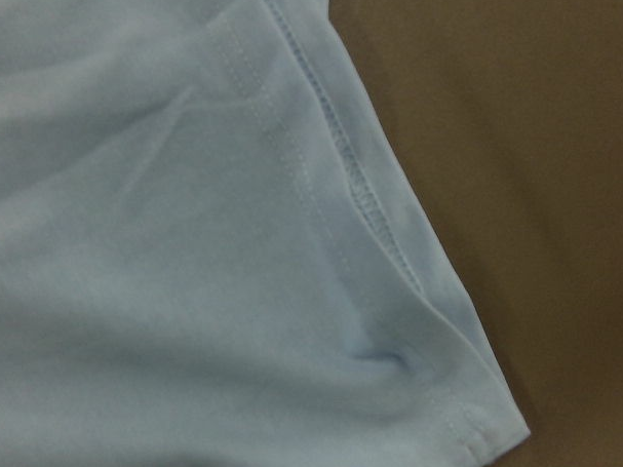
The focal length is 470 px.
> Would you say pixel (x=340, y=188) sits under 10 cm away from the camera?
No.
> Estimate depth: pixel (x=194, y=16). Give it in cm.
15.0
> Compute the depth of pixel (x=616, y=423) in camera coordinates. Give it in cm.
14.9
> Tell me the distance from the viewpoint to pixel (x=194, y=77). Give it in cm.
15.0
